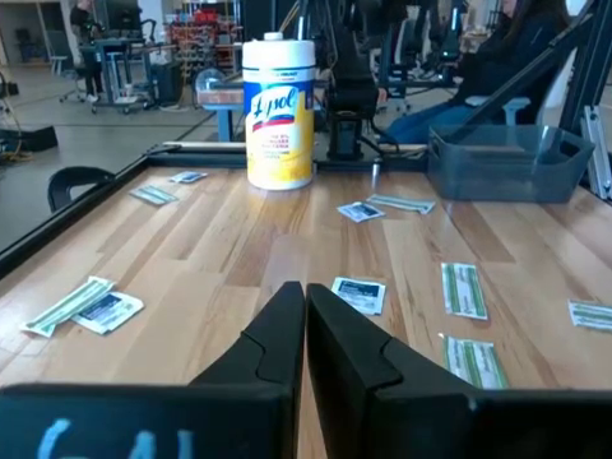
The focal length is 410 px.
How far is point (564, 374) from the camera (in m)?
0.299
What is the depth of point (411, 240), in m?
0.489
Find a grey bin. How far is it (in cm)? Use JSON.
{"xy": [502, 163], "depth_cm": 55.2}
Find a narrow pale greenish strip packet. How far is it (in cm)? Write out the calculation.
Pixel: (471, 361)
Edges: (446, 359), (501, 367)
Span in pixels = sqrt((501 - 446)^2 + (367 - 359)^2) = 56 px
Actual span ≈ 4.0 cm
Depth = focal length * actual span / span in pixels = 410 * 4.0 / 56 = 29.3 cm
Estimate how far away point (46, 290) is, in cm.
41.5
